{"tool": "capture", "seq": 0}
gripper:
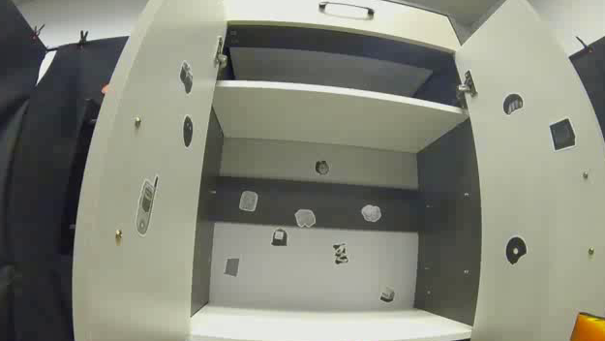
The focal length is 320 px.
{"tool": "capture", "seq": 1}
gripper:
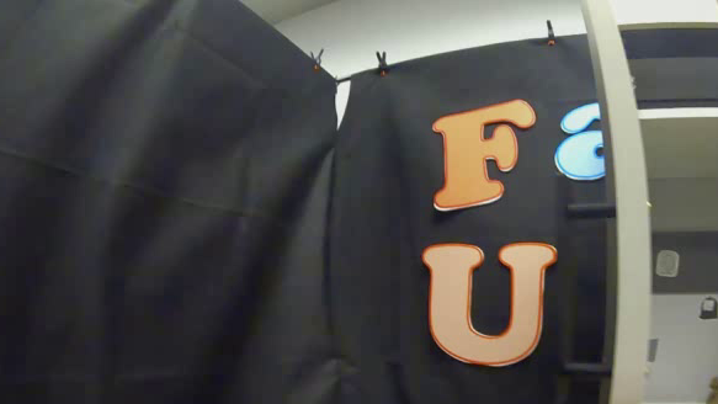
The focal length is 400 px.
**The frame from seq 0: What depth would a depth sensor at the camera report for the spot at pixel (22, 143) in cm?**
76.4 centimetres.

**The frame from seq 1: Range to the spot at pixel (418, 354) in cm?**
96.4 centimetres.

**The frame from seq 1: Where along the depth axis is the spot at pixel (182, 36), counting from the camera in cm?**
74.4 centimetres.

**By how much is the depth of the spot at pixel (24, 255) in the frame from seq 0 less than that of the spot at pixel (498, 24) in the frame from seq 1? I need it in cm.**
58.3 centimetres.

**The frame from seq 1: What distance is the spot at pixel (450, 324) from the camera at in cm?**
90.6 centimetres.

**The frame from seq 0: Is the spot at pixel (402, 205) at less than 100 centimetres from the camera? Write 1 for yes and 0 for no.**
1

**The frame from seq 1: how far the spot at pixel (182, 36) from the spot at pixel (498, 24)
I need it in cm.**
108.5 centimetres.

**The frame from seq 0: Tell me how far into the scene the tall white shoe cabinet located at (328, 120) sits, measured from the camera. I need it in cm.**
66.6 centimetres.

